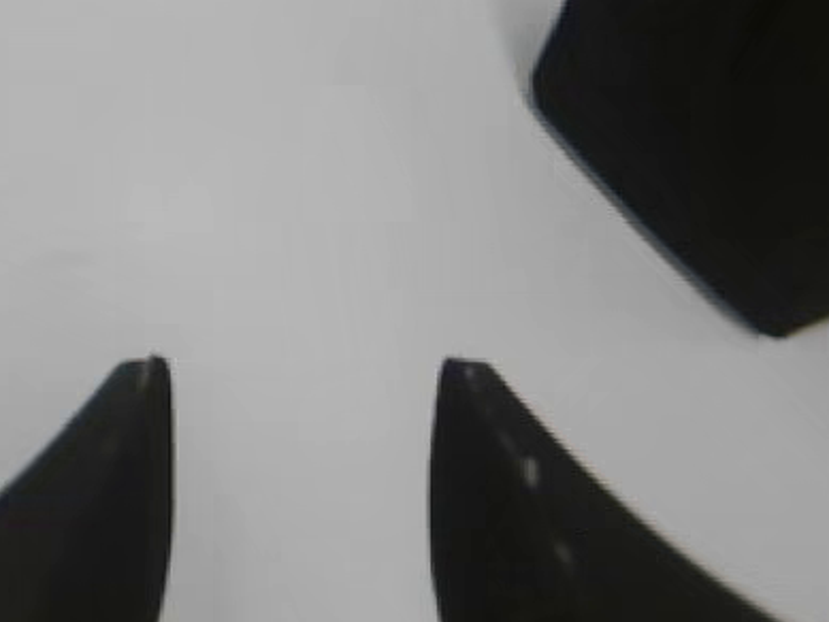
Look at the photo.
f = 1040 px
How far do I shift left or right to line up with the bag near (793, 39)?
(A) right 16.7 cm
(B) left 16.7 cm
(A) right 16.7 cm

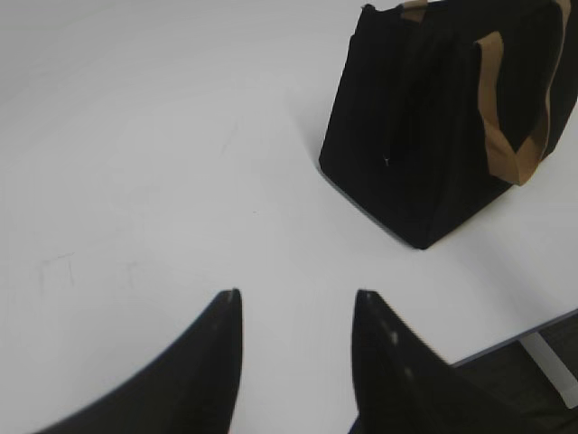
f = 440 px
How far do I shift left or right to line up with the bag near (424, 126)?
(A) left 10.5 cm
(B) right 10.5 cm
(B) right 10.5 cm

